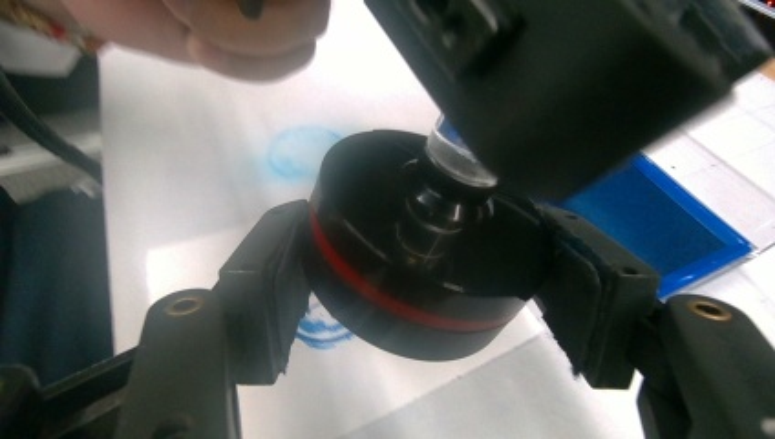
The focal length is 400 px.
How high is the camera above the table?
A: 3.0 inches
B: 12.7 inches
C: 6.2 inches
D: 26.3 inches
C
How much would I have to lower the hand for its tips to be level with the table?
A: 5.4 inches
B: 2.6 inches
B
